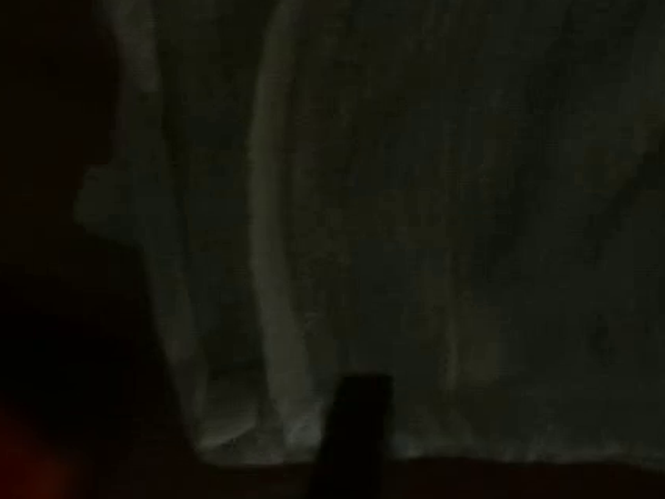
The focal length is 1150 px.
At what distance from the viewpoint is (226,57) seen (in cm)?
24.4

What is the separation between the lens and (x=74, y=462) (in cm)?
28.2

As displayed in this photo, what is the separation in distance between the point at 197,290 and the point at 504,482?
0.295ft

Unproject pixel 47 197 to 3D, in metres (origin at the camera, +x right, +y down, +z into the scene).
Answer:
(-0.064, -0.012, 0.275)

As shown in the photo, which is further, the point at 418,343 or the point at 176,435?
the point at 176,435

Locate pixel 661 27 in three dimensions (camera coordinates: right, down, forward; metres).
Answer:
(0.066, -0.044, 0.223)

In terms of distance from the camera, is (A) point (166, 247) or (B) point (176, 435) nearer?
(A) point (166, 247)

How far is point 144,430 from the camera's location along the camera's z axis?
29.1 centimetres

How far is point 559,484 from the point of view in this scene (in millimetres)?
281

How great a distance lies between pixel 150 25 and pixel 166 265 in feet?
0.171

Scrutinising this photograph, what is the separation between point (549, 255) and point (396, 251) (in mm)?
33

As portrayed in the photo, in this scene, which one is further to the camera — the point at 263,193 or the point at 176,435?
the point at 176,435

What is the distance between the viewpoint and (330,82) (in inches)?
9.46

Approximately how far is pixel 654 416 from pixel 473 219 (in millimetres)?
62

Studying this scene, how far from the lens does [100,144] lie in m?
0.268

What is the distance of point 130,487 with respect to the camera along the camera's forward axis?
29.7 cm

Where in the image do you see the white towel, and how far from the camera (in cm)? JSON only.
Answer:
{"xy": [639, 110], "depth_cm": 22.9}

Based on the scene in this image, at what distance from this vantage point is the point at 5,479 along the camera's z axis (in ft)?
0.917
